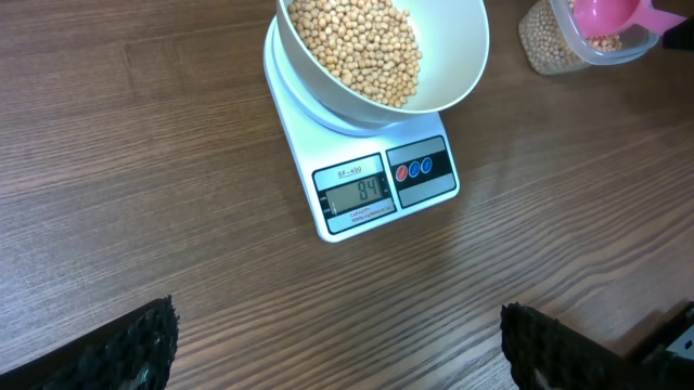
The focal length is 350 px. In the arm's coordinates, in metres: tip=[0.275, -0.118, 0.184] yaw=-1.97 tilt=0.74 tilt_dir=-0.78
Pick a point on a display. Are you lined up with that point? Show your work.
Display: at (360, 193)
Going straight down, the gripper lands at: (265, 288)
Offset right in the image ~ 0.074 m
Offset up in the image ~ 0.080 m
Image right, in the arm's axes = (cos(yaw), sin(yaw)) = (cos(-1.97), sin(-1.97)) = (-0.389, -0.921)
Image up, in the arm's axes = (-sin(yaw), cos(yaw)) = (0.921, -0.389)
Move = offset right * image right + offset up * image up = 0.074 * (-0.389, -0.921) + 0.080 * (0.921, -0.389) = (0.045, -0.099) m
Goal = tip + move = (0.275, -0.118) + (0.045, -0.099) = (0.320, -0.217) m
Distance to move = sqrt(0.045**2 + (-0.099)**2) = 0.109 m
Lined up (within 0.02 m)? 0.109 >= 0.02, so no
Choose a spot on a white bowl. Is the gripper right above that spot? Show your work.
White bowl: at (449, 23)
Going straight down, the gripper lands at: (265, 288)
Offset right in the image ~ 0.133 m
Offset up in the image ~ 0.223 m
Image right, in the arm's axes = (cos(yaw), sin(yaw)) = (cos(-1.97), sin(-1.97)) = (-0.389, -0.921)
Image up, in the arm's axes = (-sin(yaw), cos(yaw)) = (0.921, -0.389)
Move = offset right * image right + offset up * image up = 0.133 * (-0.389, -0.921) + 0.223 * (0.921, -0.389) = (0.154, -0.209) m
Goal = tip + move = (0.275, -0.118) + (0.154, -0.209) = (0.429, -0.327) m
Distance to move = sqrt(0.154**2 + (-0.209)**2) = 0.260 m
Lined up (within 0.02 m)? 0.260 >= 0.02, so no
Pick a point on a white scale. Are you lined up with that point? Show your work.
White scale: at (380, 177)
Going straight down, the gripper lands at: (265, 288)
Offset right in the image ~ 0.092 m
Offset up in the image ~ 0.096 m
Image right, in the arm's axes = (cos(yaw), sin(yaw)) = (cos(-1.97), sin(-1.97)) = (-0.389, -0.921)
Image up, in the arm's axes = (-sin(yaw), cos(yaw)) = (0.921, -0.389)
Move = offset right * image right + offset up * image up = 0.092 * (-0.389, -0.921) + 0.096 * (0.921, -0.389) = (0.053, -0.122) m
Goal = tip + move = (0.275, -0.118) + (0.053, -0.122) = (0.328, -0.240) m
Distance to move = sqrt(0.053**2 + (-0.122)**2) = 0.133 m
Lined up (within 0.02 m)? 0.133 >= 0.02, so no
